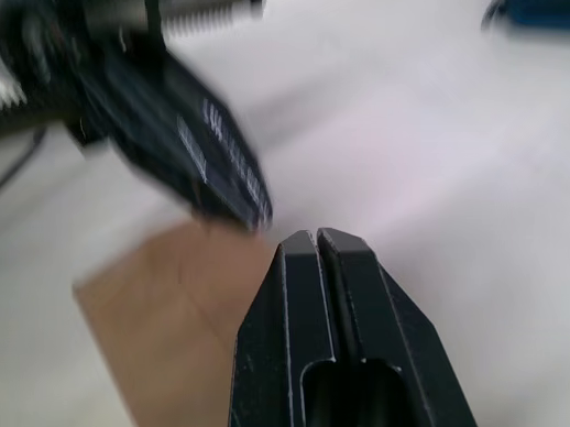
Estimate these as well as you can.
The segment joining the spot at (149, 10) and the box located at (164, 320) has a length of 0.11 meters.
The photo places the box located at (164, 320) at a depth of 0.17 meters.
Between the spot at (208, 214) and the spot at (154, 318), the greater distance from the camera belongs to the spot at (154, 318).
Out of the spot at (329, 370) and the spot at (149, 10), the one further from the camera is the spot at (149, 10).
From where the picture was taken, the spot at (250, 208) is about 0.12 meters away.
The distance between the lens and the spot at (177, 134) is 0.12 meters.
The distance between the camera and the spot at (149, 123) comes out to 0.13 meters.
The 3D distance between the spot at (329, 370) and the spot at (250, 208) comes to 0.07 meters.
